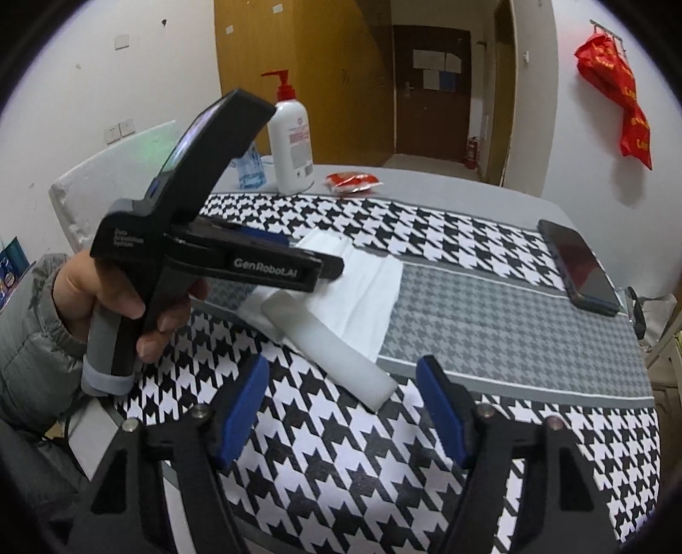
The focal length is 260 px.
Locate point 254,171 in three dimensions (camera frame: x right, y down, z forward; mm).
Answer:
(-156, -212, 416)

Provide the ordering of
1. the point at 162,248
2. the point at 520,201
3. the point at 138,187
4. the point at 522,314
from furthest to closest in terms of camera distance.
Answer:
the point at 520,201 → the point at 138,187 → the point at 522,314 → the point at 162,248

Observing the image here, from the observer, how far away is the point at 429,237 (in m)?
0.27

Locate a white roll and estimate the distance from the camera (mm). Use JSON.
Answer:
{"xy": [328, 344], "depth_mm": 159}

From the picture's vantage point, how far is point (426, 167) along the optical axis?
2886mm

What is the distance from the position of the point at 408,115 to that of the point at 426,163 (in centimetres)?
78.8

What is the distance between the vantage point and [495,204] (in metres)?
0.34

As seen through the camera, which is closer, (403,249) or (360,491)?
(360,491)

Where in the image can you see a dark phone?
(577,264)

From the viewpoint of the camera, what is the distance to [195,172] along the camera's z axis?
10.0cm

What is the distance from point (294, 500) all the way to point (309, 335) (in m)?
0.10

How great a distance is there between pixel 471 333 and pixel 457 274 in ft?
0.22

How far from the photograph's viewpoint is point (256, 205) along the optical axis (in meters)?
0.37

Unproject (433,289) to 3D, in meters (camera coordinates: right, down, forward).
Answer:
(0.076, 0.000, 0.207)

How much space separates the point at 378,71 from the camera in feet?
6.83

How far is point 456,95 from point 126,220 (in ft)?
12.80

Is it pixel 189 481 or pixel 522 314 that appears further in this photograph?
pixel 522 314

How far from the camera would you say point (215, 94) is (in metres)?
1.17

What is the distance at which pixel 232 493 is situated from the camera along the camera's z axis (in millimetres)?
99
